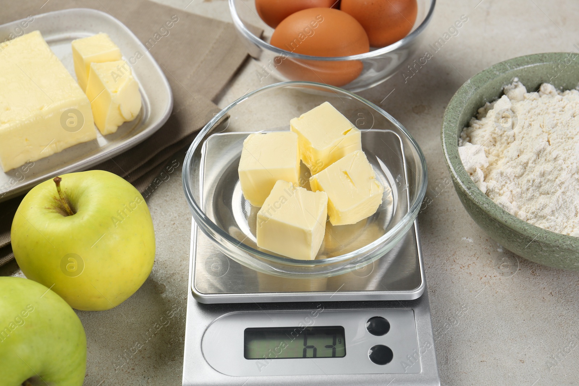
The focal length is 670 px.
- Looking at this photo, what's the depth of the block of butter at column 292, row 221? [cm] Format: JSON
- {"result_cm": 31.4}
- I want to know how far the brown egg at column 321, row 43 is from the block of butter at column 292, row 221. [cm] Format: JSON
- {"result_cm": 13.6}
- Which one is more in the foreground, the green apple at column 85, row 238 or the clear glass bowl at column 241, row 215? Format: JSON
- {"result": "green apple"}
